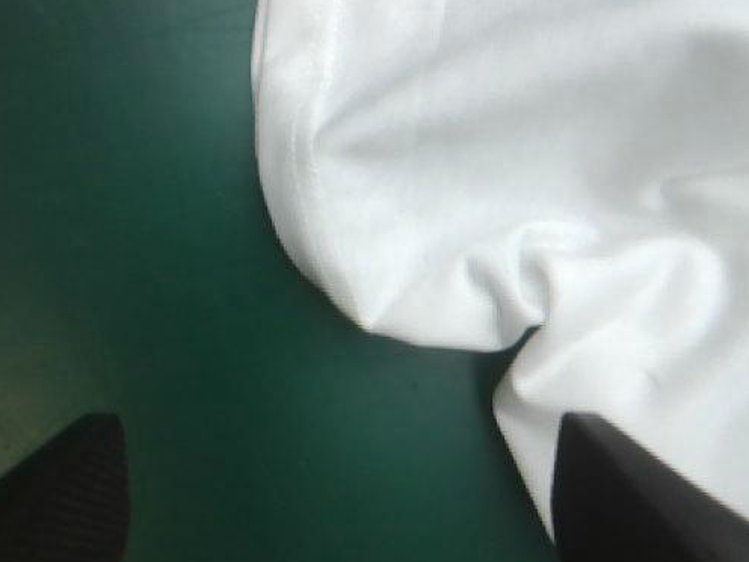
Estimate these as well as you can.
> How far is the T-shirt seen at x=542, y=141 from me, looking through this camera? In cm, please.
Around 21.6 centimeters.
> If I want the fingers aimed exactly at the T-shirt seen at x=542, y=141, how do I shift them without going forward? In cm, please.
5.8 centimeters to the right; 3.0 centimeters up.
